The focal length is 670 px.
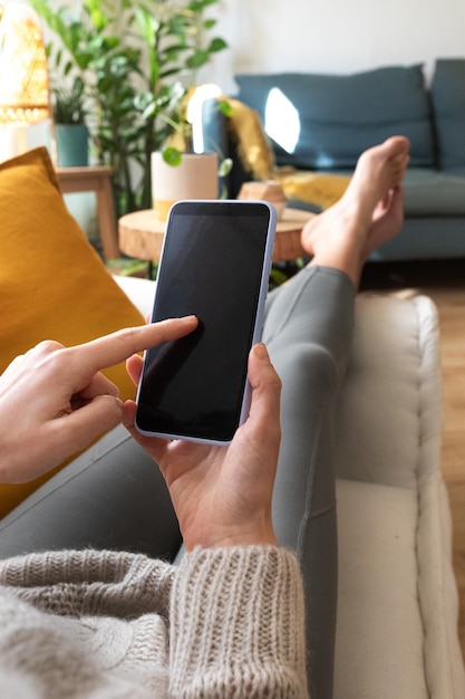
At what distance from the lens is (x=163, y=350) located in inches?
21.5

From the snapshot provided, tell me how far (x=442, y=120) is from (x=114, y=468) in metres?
3.01

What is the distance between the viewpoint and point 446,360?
80.0 inches

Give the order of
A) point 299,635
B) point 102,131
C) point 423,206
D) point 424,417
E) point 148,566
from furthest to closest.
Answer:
point 102,131, point 423,206, point 424,417, point 148,566, point 299,635

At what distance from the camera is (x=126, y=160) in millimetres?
3232

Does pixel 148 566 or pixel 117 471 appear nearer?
pixel 148 566

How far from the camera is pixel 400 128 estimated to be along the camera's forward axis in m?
3.11

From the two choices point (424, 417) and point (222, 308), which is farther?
point (424, 417)

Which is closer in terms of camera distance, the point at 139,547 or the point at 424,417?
the point at 139,547

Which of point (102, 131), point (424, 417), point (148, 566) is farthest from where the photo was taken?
point (102, 131)

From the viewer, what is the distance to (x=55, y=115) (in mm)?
2764

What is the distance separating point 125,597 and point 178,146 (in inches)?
97.9

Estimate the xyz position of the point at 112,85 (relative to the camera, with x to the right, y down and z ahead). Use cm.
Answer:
(-52, -115, 291)

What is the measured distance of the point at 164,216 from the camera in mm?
1718

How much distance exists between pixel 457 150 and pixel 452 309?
39.4 inches

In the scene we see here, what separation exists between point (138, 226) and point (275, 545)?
134 cm

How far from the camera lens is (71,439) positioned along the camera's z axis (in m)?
0.44

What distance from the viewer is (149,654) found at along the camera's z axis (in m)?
0.39

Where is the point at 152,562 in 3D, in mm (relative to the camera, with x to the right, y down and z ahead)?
(-57, 152, 477)

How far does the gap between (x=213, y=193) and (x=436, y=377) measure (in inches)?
34.0

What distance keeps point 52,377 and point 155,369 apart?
12cm

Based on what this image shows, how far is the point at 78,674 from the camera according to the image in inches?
10.2

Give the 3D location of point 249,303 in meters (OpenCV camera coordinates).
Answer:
(0.01, -0.04, 0.52)
